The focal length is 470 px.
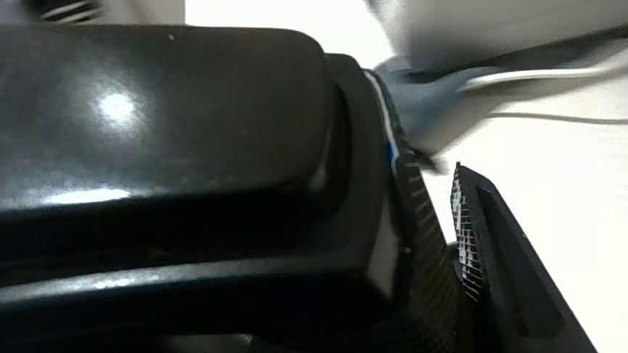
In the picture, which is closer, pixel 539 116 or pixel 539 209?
pixel 539 209

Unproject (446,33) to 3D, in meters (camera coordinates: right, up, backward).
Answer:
(0.126, 0.136, -0.441)

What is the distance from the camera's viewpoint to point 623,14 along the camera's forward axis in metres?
0.452

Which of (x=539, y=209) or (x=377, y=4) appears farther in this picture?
(x=377, y=4)

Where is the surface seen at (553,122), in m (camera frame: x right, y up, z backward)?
(0.240, 0.055, -0.448)

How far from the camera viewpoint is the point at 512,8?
43.1cm

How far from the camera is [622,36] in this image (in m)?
0.474

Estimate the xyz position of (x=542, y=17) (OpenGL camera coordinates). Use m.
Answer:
(0.223, 0.156, -0.442)

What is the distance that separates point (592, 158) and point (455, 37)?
0.174 meters

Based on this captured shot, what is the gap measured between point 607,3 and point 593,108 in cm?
10.2

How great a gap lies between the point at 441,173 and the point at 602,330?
0.183m

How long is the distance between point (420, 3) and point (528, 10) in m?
0.111

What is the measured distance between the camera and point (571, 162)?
16.36 inches

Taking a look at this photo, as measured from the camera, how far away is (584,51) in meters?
0.474

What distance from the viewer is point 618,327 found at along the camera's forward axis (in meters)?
0.313

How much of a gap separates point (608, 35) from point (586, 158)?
0.154 meters

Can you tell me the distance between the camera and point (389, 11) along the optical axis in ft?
1.461

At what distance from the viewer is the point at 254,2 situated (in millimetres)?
685

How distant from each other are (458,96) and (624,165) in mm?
167

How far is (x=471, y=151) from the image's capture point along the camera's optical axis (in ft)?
1.439
